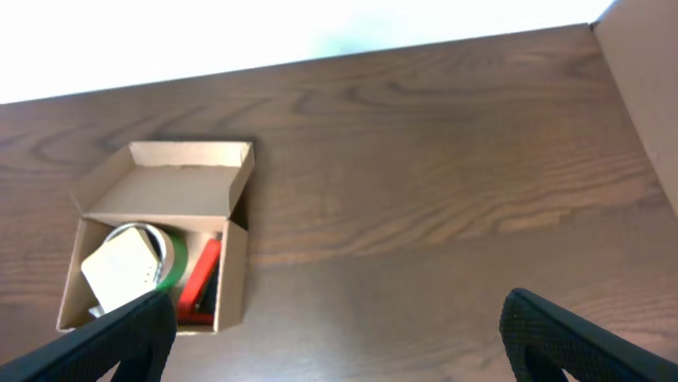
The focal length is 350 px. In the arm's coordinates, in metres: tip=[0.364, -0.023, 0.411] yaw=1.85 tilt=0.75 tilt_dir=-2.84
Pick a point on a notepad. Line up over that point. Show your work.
Notepad: at (119, 268)
Spot straight below the gripper: (343, 306)
Error right in the image ≈ -0.277 m
Error up in the image ≈ 0.041 m
Image right, in the arm's axes = (cos(yaw), sin(yaw)) = (cos(1.85), sin(1.85)) = (-0.276, 0.961)
Image up, in the arm's axes = (-sin(yaw), cos(yaw)) = (-0.961, -0.276)
Move = error right · image right + error up · image up = -0.277 · (-0.276, 0.961) + 0.041 · (-0.961, -0.276) = (0.037, -0.278) m
Target = tip + move = (0.364, -0.023) + (0.037, -0.278) = (0.401, -0.301) m
Distance to move = √(0.037² + (-0.278)²) = 0.280 m
Already lined up (within 0.02 m)? 0.280 ≥ 0.02, so no
